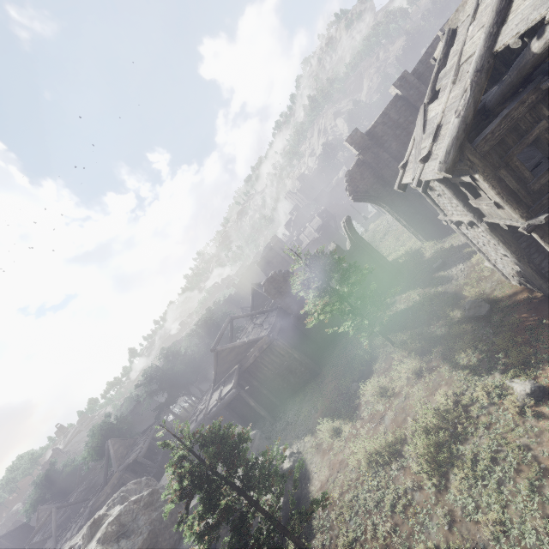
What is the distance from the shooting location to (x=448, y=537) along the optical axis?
8188 millimetres

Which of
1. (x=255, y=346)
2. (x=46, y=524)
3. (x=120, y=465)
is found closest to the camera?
(x=255, y=346)

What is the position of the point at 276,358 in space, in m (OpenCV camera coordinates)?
(0.18, 7.16, 23.50)

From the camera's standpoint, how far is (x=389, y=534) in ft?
31.2

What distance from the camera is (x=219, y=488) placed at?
9.04 metres

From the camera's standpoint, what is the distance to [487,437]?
9.28m

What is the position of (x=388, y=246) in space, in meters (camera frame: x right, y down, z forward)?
(13.42, -3.29, 32.41)

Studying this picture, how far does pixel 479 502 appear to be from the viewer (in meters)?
8.15

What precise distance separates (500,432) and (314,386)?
1366cm

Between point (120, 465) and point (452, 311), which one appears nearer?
point (452, 311)

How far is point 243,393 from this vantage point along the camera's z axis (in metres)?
22.8

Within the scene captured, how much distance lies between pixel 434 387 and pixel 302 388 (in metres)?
12.7

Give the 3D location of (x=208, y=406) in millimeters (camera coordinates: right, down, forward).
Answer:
(-6058, 12000, 25016)

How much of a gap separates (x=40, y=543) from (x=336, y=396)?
147 ft

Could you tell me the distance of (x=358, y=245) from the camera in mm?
24391

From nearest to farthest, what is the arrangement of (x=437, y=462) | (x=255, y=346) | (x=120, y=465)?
(x=437, y=462) → (x=255, y=346) → (x=120, y=465)

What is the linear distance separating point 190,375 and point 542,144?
166ft

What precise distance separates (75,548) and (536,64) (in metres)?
27.8

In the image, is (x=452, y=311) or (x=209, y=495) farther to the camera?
(x=452, y=311)

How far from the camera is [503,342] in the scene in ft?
36.9

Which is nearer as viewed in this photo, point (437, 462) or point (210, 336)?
point (437, 462)

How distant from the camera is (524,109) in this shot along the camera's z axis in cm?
770

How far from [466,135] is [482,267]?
1098cm
